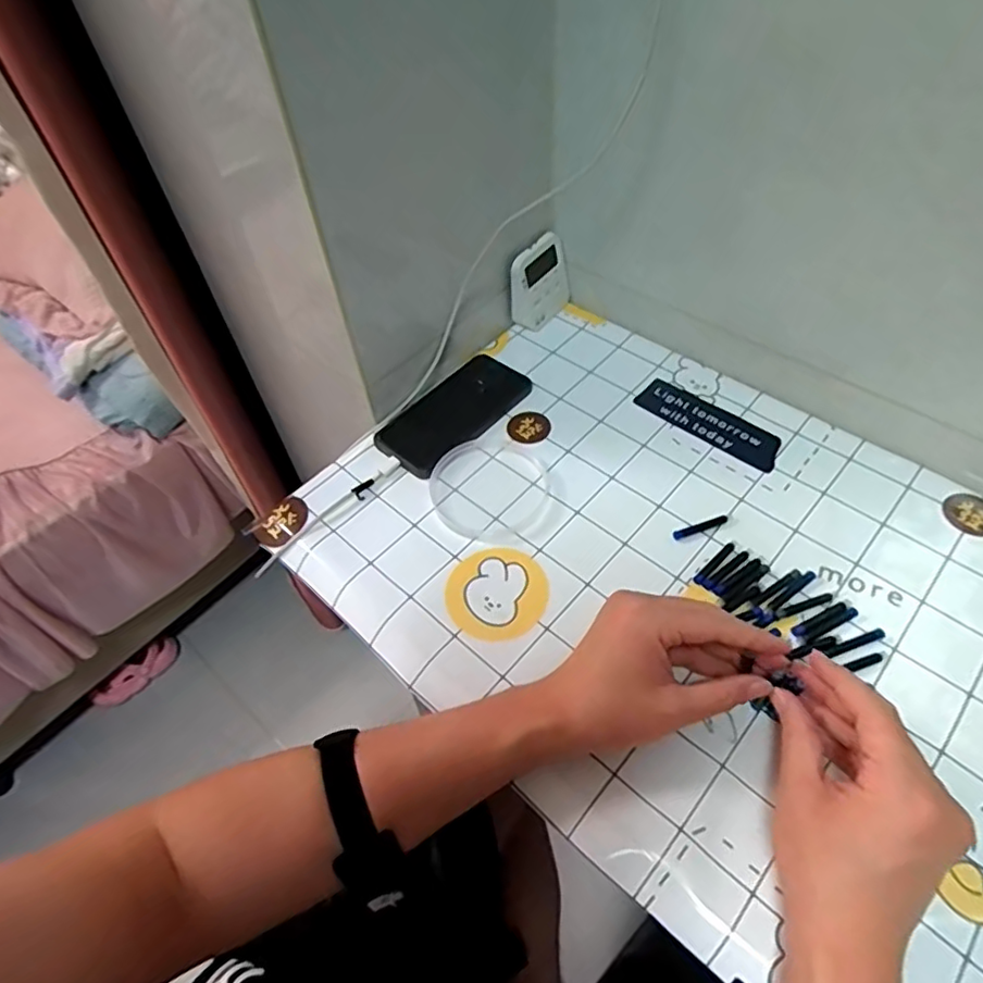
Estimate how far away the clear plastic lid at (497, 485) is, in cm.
54.8
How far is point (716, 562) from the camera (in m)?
0.486
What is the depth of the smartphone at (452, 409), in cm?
59.9
